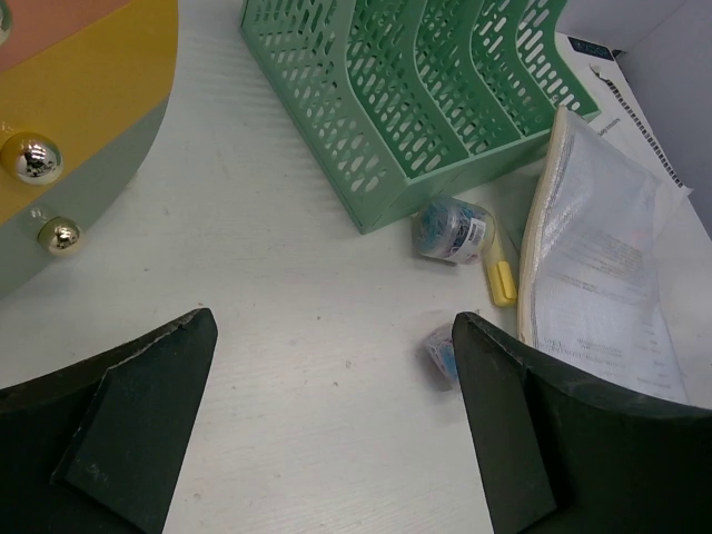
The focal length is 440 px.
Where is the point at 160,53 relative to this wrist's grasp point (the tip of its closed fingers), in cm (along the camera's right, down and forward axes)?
(-9.8, -13.7, 9.0)

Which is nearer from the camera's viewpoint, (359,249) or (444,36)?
(359,249)

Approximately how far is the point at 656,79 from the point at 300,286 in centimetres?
81.4

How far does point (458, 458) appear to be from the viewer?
36.6 cm

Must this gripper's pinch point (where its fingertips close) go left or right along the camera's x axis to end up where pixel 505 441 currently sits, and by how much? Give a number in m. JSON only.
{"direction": "right", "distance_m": 0.042}

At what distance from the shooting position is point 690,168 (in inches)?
29.23

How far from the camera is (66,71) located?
18.6 centimetres

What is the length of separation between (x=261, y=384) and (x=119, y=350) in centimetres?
23.2

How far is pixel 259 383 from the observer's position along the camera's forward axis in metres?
0.327

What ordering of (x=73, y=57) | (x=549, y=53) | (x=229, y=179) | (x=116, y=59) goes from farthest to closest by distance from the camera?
(x=549, y=53)
(x=229, y=179)
(x=116, y=59)
(x=73, y=57)

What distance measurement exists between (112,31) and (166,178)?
17.2cm

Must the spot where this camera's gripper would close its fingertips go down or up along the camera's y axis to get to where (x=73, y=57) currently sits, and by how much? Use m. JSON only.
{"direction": "up", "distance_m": 0.109}

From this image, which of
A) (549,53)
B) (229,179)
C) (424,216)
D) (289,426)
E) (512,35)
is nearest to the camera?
(289,426)

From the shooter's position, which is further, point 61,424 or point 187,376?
point 187,376

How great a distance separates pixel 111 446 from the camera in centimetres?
8.8

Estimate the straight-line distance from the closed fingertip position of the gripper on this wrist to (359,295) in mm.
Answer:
240

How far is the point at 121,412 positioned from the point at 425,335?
33.2cm

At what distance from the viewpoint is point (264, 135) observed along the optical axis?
41.5 centimetres

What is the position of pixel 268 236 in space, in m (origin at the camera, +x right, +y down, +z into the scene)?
(-0.068, -0.030, 0.376)

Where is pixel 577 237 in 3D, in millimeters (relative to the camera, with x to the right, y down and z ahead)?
(255, -37, 481)

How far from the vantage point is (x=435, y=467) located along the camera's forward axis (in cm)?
35.5

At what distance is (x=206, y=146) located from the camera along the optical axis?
386 millimetres

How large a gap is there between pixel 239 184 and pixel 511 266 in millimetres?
295

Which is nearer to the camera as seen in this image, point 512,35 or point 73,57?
point 73,57

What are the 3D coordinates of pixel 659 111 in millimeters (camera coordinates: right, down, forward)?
(564, -288, 781)

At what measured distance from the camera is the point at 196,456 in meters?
0.292

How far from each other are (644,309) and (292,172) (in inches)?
17.39
